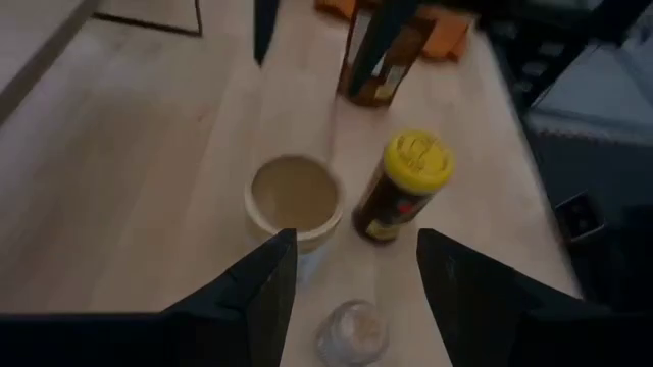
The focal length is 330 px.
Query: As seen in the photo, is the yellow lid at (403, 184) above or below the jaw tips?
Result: Above
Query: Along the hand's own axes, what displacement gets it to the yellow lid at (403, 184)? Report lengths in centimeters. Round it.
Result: Right 4 centimetres, then down 2 centimetres, then forward 12 centimetres
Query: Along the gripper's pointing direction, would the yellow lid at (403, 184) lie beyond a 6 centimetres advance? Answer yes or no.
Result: Yes
